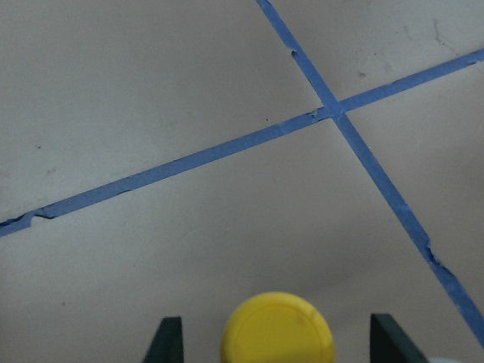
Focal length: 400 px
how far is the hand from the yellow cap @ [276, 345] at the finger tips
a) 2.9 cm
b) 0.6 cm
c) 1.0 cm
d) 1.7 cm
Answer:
a
